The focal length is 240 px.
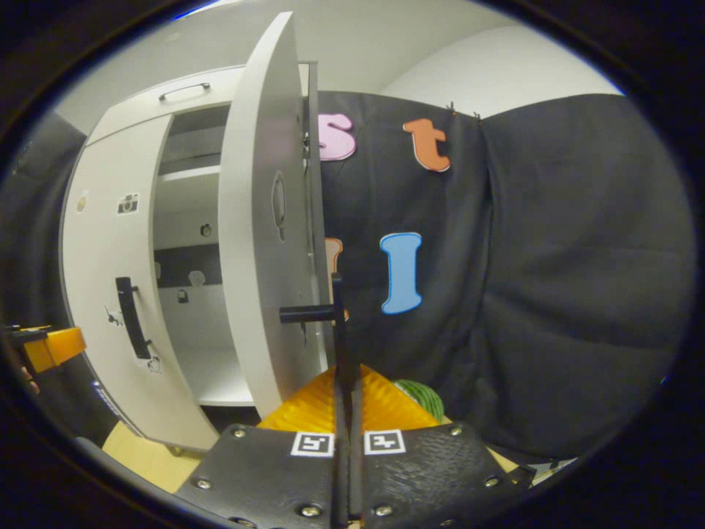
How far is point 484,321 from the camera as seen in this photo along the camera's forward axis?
22.42 inches

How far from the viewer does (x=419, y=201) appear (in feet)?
1.731

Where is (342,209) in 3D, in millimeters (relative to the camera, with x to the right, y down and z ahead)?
(-20, -131, 483)

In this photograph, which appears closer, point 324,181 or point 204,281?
point 204,281

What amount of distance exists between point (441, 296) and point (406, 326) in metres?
0.122

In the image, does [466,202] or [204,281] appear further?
[466,202]

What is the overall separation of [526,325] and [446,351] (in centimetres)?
23.6

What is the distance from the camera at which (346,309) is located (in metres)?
0.508

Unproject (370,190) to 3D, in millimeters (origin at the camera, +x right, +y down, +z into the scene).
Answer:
(40, -186, 498)

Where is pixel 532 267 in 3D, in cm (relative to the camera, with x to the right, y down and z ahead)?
(44.5, 0.4, 45.7)

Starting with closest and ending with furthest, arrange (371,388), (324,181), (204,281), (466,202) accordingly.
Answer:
(371,388) < (204,281) < (324,181) < (466,202)

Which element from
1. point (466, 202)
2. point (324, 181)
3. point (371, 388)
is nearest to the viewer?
point (371, 388)

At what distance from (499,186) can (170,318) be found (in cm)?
91.1

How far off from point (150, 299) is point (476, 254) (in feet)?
2.183

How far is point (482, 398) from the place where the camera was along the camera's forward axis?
539mm

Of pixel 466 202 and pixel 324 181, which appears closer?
pixel 324 181

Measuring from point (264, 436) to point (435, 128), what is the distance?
760 millimetres

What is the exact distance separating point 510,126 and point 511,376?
2.806 feet

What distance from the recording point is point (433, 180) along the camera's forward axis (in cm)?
53.3

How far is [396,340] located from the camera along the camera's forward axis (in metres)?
0.544

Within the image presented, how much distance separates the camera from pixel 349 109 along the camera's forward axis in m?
0.484

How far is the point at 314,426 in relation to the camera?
0.073m

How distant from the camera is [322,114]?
455 mm
